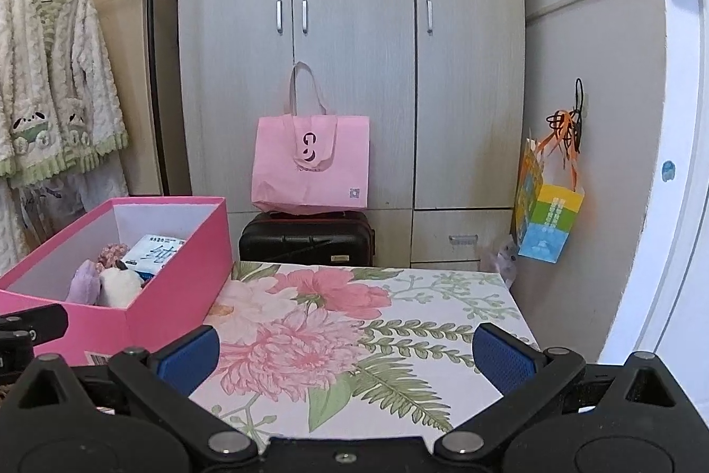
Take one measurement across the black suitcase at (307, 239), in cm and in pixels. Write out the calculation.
Actual size ~ 35.5 cm
Edge pixels: (240, 239), (374, 239)
Size in pixels = 374 - 240 = 134 px
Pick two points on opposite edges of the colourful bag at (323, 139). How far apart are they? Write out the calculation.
Actual size ~ 30.9 cm
Edge pixels: (256, 136), (368, 141)
Size in pixels = sqrt((368 - 256)**2 + (141 - 136)**2) = 112 px
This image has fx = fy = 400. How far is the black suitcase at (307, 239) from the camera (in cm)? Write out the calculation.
Distance = focal length * actual size / size in pixels = 400 * 35.5 / 134 = 106.0 cm
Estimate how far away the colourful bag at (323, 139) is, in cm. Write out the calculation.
Distance = focal length * actual size / size in pixels = 400 * 30.9 / 112 = 110.4 cm
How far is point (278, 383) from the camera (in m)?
0.361
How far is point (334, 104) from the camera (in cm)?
108.6
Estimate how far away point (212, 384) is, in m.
0.356
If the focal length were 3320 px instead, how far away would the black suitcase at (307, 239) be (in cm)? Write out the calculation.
Distance = focal length * actual size / size in pixels = 3320 * 35.5 / 134 = 879.6 cm
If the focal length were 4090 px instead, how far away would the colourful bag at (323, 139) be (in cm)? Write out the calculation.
Distance = focal length * actual size / size in pixels = 4090 * 30.9 / 112 = 1128.4 cm
